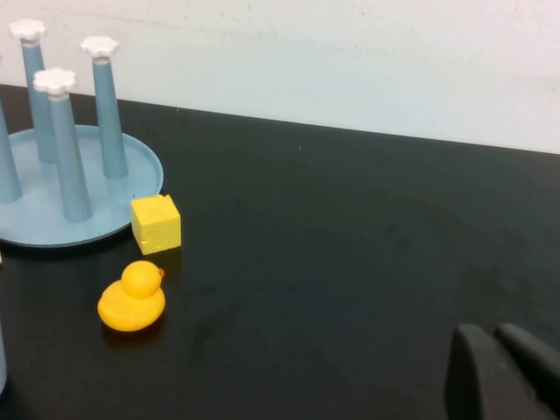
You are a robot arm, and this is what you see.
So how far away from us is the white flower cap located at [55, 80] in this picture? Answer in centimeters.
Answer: 34.2 centimeters.
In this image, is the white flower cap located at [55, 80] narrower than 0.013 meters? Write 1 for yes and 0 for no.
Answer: 0
